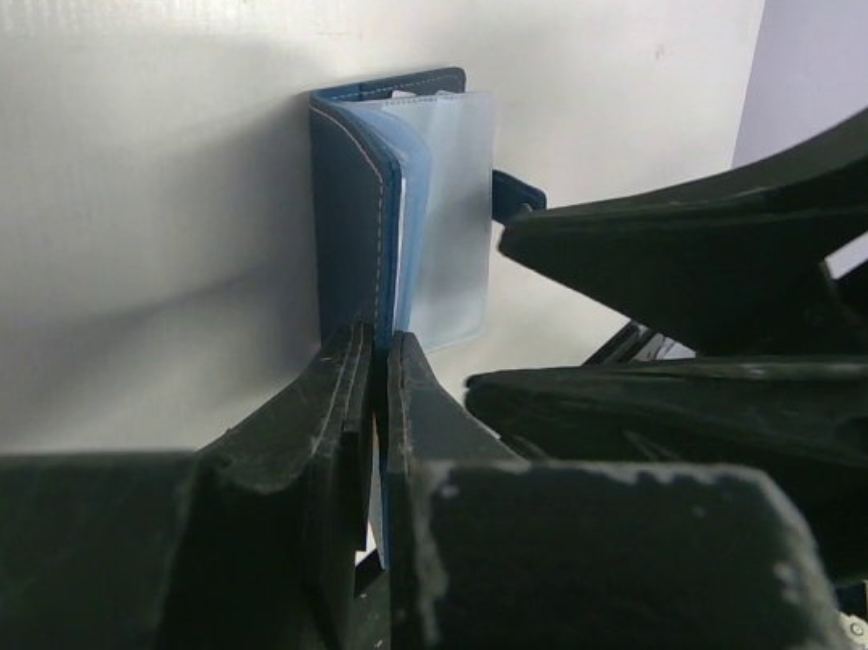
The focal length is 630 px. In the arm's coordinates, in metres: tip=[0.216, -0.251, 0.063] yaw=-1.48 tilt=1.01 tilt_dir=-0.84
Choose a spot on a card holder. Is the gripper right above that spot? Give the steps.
Card holder: at (407, 189)
Going straight down, the gripper lands at: (236, 272)
Offset right in the picture ≈ -0.005 m (measured parallel to the ground, though from here the point appears right of the landing spot)
Offset up in the picture ≈ 0.038 m
Picture right, in the arm's axes = (cos(yaw), sin(yaw)) = (cos(-1.48), sin(-1.48)) = (0.091, -0.996)
Picture up, in the arm's axes = (-sin(yaw), cos(yaw)) = (0.996, 0.091)
Move = offset right × picture right + offset up × picture up = -0.005 × (0.091, -0.996) + 0.038 × (0.996, 0.091) = (0.037, 0.008) m
Goal = tip + move = (0.216, -0.251) + (0.037, 0.008) = (0.253, -0.243) m
Distance to move = √(0.037² + 0.008²) = 0.038 m
Lined up (within 0.02 m)? 0.038 ≥ 0.02, so no
